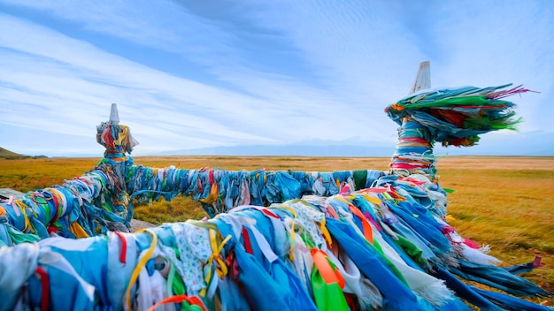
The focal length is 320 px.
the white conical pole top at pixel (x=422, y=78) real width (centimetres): 11
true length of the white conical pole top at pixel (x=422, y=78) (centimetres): 23
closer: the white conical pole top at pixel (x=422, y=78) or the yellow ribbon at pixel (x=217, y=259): yellow ribbon
